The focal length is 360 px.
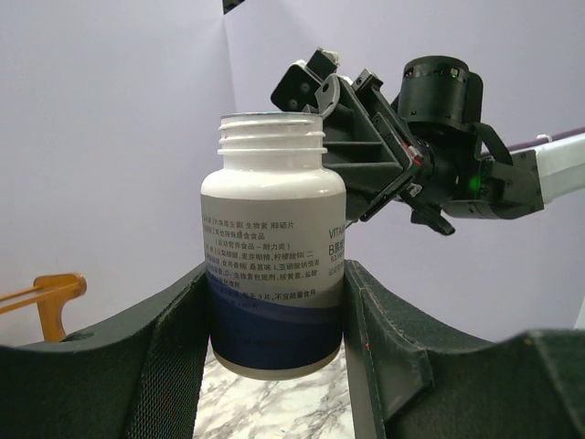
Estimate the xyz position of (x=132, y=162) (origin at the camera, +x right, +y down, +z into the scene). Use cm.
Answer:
(-35.9, -13.6, 78.2)

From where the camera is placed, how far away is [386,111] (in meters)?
0.252

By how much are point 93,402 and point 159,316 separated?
0.031 meters

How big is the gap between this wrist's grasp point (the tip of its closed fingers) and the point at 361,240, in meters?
0.769

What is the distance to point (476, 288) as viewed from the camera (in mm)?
758

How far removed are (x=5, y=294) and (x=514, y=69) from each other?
0.989 metres

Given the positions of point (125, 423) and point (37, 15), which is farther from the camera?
point (37, 15)

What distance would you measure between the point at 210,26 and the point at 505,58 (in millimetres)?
740

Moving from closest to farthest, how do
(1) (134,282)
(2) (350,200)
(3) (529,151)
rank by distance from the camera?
(2) (350,200) < (3) (529,151) < (1) (134,282)

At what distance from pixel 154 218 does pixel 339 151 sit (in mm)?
703

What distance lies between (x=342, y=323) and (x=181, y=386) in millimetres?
59

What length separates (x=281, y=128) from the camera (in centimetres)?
10.6

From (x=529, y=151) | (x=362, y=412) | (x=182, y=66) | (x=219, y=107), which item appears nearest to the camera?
(x=362, y=412)

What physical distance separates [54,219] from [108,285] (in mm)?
168

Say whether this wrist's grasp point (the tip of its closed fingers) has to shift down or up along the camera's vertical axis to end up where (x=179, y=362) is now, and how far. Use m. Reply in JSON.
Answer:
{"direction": "down", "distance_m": 0.019}

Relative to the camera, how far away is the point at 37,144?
62.9cm

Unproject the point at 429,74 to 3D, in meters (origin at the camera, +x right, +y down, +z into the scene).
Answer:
(0.109, -0.123, 0.292)

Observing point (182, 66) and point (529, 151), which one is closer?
point (529, 151)

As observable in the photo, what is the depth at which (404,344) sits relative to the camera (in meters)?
0.066

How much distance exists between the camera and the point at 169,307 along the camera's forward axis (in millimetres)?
94

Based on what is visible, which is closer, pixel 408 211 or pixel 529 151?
pixel 529 151

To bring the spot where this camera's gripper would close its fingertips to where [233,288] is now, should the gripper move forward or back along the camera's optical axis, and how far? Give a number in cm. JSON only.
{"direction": "back", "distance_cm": 3.7}

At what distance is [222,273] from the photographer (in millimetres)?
113

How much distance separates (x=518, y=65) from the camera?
2.183 ft

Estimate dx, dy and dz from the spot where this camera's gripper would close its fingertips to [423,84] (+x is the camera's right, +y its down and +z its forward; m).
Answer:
(0.113, -0.134, 0.146)

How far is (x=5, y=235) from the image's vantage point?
0.592 meters

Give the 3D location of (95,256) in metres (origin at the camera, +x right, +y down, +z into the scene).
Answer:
(-0.402, 0.064, 0.713)
